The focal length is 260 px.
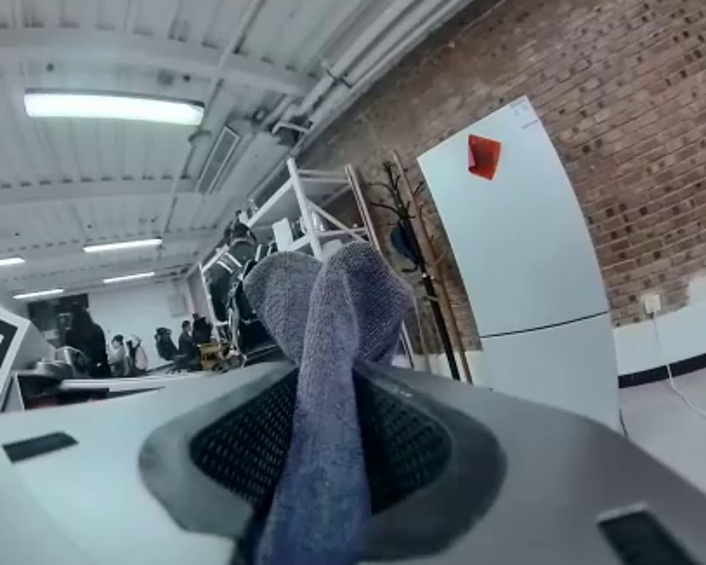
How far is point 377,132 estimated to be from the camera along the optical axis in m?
1.86

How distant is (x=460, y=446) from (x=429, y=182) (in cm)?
117.7

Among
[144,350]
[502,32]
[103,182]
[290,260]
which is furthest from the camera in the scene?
[144,350]

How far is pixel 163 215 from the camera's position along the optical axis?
3461 millimetres

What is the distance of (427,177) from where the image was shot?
108.6cm

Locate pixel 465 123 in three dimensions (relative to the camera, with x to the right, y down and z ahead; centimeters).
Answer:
(73.7, -97.1, 141.2)

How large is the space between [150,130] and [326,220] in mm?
1902

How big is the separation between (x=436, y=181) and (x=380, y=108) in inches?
45.71

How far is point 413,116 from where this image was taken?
1620 mm

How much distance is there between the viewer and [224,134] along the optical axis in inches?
76.31

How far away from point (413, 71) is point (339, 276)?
2.09 metres

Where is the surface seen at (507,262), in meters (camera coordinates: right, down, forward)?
(0.601, -0.061, 0.958)

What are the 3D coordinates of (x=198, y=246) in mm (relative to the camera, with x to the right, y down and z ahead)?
(-2875, -591, 4394)

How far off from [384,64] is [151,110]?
174.7 cm

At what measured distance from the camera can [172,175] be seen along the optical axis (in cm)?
256.8

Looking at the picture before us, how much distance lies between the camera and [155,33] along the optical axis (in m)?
0.91

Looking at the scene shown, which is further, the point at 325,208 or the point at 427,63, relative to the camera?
the point at 325,208

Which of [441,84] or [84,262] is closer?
[441,84]

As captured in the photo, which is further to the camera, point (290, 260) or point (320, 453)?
point (290, 260)

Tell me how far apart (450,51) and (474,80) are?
292 mm

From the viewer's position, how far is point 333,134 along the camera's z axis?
84.55 inches

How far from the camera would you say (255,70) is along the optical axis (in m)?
1.45

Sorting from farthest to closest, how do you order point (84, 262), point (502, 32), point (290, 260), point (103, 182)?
point (84, 262), point (103, 182), point (502, 32), point (290, 260)
